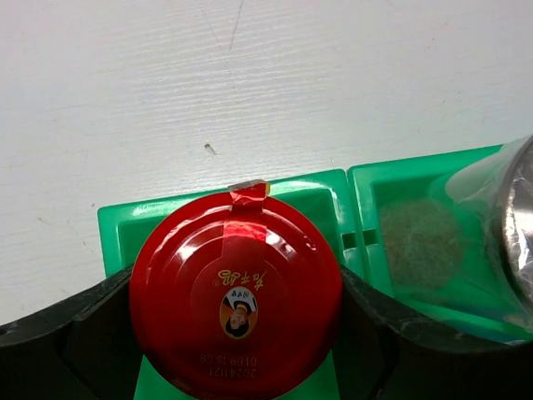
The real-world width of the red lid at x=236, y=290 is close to 6.5 cm.
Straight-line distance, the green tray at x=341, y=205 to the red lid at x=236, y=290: 8.7 cm.
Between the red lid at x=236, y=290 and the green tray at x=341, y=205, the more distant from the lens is the green tray.
